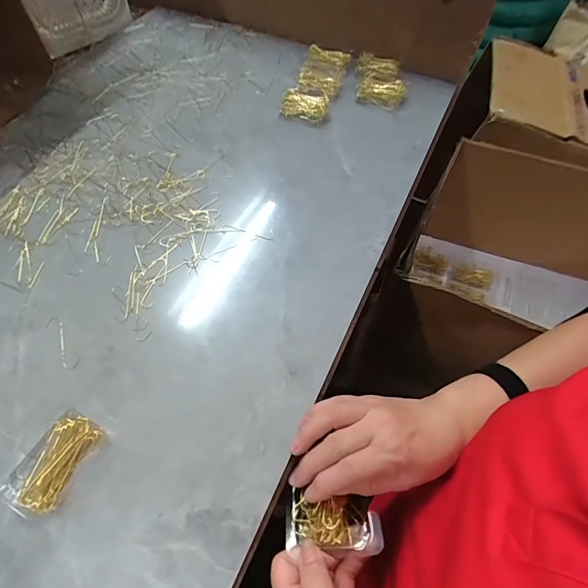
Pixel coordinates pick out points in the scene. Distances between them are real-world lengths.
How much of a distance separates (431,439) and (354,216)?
0.891 feet

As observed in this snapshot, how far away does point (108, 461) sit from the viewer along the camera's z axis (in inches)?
12.57

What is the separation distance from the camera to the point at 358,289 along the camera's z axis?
422 millimetres

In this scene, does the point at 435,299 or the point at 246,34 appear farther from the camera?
the point at 246,34

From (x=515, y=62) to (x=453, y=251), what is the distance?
39.6 cm

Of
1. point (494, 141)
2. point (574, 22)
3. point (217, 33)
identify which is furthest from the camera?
point (574, 22)

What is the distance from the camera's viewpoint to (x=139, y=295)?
405 millimetres

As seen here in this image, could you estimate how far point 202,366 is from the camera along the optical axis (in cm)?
36.5

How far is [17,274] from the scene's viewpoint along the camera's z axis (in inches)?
16.38

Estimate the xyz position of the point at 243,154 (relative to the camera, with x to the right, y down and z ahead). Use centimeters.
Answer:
(-6.9, -19.3, 53.0)

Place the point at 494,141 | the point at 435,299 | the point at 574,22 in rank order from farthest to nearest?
the point at 574,22 → the point at 494,141 → the point at 435,299

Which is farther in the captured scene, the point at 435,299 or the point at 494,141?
the point at 494,141

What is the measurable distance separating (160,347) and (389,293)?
46.2 cm

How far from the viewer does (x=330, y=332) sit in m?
0.39

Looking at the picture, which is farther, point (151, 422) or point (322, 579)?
point (151, 422)

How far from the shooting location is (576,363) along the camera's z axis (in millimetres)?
339

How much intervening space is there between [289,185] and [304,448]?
0.32 metres

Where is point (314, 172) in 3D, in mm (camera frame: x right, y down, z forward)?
(27, -160, 508)

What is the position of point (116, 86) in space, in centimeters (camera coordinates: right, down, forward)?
(-28.7, -33.5, 61.9)

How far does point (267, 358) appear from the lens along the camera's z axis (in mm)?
369

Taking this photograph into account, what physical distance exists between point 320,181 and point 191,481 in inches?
14.74

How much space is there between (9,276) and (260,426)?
1.048ft

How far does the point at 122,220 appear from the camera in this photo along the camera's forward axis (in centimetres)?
46.1
